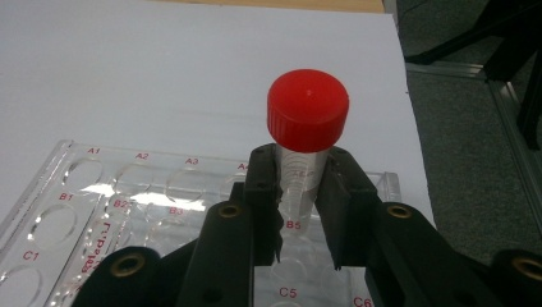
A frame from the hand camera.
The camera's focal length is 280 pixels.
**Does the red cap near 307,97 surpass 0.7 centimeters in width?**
Yes

